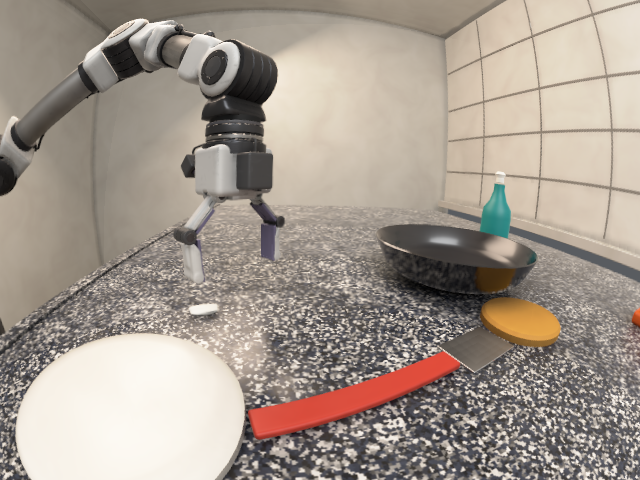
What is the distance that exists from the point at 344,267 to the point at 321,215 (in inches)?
24.90

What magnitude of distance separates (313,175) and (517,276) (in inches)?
83.24

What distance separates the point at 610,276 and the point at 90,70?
1.22 m

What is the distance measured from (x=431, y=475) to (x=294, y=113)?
2.40 meters

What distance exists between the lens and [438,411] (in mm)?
170

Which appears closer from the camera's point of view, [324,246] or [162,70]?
[324,246]

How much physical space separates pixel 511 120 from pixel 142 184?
3.04 meters

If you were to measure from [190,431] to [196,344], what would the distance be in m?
0.11

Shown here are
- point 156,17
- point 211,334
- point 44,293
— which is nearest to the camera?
point 211,334

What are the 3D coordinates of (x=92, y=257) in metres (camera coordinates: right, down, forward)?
(-2.213, 0.170, 2.039)

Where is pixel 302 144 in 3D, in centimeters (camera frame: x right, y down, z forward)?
(-14.8, -80.9, 223.7)

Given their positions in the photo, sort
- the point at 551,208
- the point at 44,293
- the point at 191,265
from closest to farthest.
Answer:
the point at 191,265 → the point at 551,208 → the point at 44,293

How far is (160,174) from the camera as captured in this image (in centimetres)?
211.1

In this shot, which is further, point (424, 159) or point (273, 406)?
point (424, 159)

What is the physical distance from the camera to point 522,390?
6.84 inches

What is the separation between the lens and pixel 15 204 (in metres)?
1.03

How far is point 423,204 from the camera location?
8.264ft

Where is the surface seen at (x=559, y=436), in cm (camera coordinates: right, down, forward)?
(18.2, 15.0, 11.3)

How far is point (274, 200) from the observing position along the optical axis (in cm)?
231.9

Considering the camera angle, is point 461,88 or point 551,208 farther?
point 461,88

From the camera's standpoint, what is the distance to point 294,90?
2.11 metres

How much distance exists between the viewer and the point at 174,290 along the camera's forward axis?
363 mm

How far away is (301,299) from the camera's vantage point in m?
0.37
